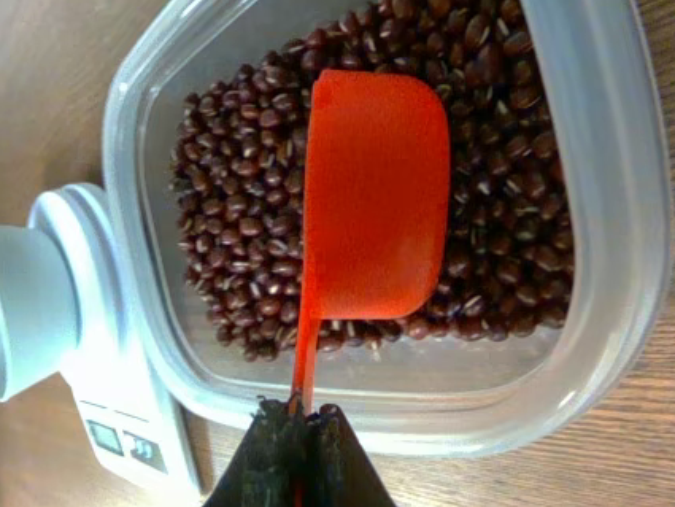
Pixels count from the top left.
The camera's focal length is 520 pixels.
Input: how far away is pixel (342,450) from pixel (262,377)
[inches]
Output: 3.6 in.
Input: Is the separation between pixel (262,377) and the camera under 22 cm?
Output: Yes.
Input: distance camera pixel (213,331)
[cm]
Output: 18.2 cm.
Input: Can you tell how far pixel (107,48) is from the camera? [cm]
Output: 32.8 cm.
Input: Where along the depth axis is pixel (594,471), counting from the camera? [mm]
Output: 155 mm.
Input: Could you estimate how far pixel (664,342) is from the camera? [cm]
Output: 13.6 cm.
